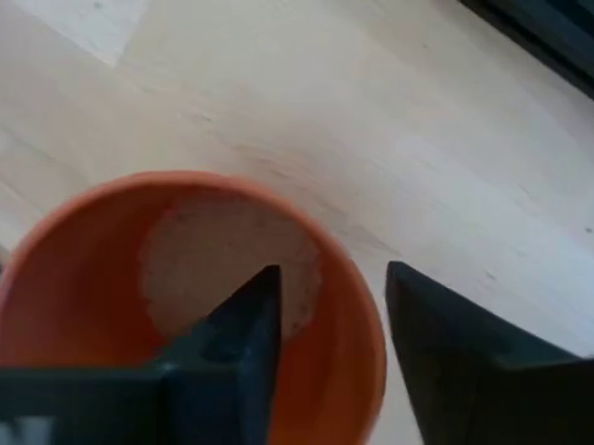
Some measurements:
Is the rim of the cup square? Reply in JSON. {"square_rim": false, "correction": "The rim is round."}
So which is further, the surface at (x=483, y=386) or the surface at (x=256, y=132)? the surface at (x=256, y=132)
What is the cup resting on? The cup is resting on a pale, light-colored surface.
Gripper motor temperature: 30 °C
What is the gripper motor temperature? The gripper motor temperature is 30 °C.
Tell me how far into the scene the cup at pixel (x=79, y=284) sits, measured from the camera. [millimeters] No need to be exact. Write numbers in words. one hundred thirteen millimetres
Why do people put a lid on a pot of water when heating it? A lid traps heat and steam, so the water boils faster.
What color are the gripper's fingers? The gripper's fingers are black.
